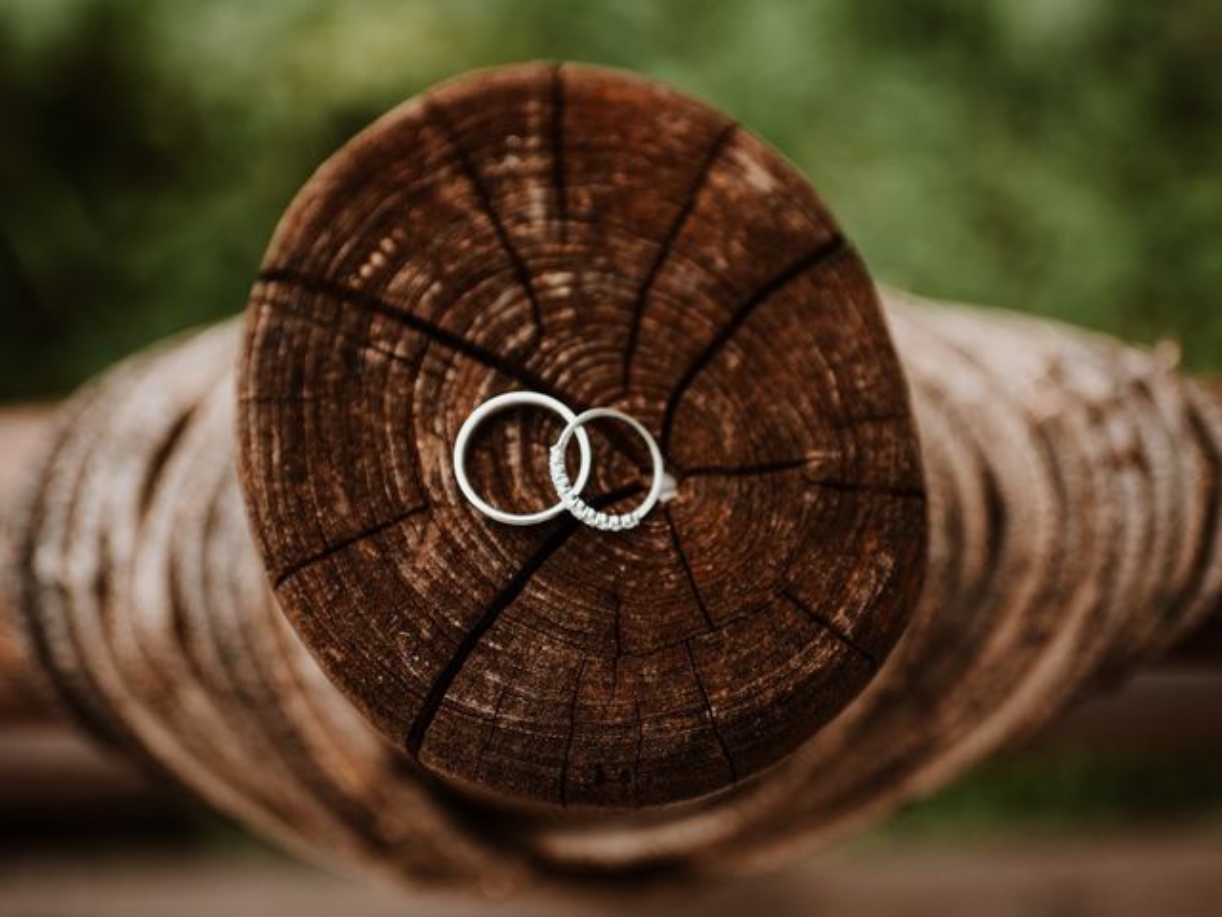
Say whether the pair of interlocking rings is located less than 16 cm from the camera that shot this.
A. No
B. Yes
A

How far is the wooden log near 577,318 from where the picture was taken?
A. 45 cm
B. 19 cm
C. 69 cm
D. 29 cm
D

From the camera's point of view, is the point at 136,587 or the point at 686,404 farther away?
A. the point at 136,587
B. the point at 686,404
A

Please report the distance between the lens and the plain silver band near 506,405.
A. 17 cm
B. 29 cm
B

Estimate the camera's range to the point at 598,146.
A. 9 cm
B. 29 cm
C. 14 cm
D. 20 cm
B

